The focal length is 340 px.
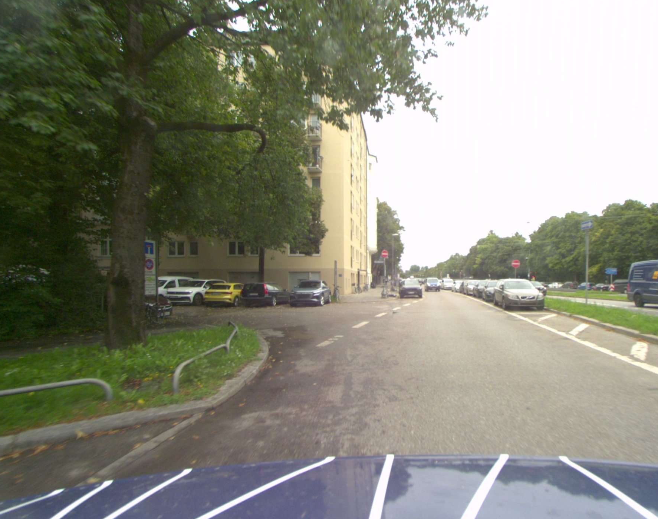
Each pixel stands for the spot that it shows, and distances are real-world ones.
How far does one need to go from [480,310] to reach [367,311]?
5.49 m

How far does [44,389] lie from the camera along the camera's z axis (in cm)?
487

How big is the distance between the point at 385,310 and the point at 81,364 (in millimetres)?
12763

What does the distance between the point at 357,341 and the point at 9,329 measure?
8732 millimetres

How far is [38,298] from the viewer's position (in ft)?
33.0

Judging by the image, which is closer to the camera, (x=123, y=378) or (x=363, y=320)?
(x=123, y=378)

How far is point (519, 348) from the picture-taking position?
672cm

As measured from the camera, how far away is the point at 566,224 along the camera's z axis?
6860cm

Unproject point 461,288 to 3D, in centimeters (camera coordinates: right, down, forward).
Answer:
(1570, 336, 3739)

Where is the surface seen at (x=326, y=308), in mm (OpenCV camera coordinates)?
(35, 2767, 18985)

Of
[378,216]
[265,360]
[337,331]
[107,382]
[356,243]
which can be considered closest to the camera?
[107,382]

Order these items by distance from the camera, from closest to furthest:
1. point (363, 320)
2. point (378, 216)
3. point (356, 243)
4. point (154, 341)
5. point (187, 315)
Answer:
point (154, 341), point (363, 320), point (187, 315), point (356, 243), point (378, 216)

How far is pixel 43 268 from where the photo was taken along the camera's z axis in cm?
1068

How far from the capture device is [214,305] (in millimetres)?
21400

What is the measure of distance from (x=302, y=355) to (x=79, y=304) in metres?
7.48

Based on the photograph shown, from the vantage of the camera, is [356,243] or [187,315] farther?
[356,243]

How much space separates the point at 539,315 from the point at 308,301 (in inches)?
476

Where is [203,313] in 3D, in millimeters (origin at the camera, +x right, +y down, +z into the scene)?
(-5982, 2801, 18188)

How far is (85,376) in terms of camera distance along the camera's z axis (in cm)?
560

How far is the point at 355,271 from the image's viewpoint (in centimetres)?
3642

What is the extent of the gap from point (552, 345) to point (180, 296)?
19672 millimetres

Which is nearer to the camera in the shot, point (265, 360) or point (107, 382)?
point (107, 382)

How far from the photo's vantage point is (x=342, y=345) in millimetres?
8643
